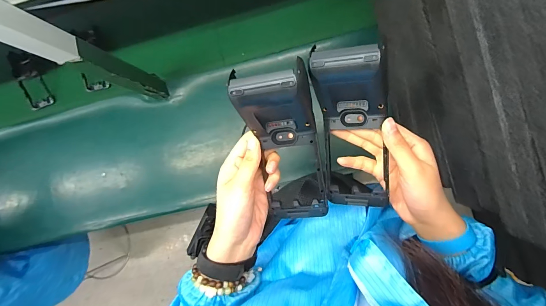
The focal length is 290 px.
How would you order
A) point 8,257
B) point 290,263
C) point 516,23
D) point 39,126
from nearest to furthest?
1. point 516,23
2. point 290,263
3. point 39,126
4. point 8,257

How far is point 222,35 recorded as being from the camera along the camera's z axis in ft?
2.622

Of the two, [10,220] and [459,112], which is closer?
[459,112]

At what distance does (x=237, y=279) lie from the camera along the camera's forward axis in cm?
34.1

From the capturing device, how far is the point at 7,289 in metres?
1.048

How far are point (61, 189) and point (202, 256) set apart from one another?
0.823 metres

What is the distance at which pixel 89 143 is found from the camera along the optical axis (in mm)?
898

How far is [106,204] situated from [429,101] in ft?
2.793

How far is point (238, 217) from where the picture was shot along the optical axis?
0.319m

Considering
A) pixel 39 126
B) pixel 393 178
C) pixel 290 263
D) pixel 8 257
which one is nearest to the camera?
pixel 393 178

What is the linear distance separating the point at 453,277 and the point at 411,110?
0.392 m

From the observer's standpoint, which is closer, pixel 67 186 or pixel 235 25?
pixel 235 25

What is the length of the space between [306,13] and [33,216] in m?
1.020

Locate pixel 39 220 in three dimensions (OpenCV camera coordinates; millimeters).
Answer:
(-711, 207, 943)

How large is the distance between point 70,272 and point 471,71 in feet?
5.118

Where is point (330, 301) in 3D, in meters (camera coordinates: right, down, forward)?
(0.056, 0.143, 0.284)

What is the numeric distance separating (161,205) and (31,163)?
1.440 ft

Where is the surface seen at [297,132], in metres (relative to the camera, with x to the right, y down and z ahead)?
(0.028, -0.022, 0.319)

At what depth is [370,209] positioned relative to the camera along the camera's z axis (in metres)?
0.414

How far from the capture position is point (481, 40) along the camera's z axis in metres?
0.298

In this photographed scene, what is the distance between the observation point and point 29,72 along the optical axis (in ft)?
2.854

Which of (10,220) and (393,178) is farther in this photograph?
(10,220)

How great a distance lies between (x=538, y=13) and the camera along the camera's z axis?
22.6cm
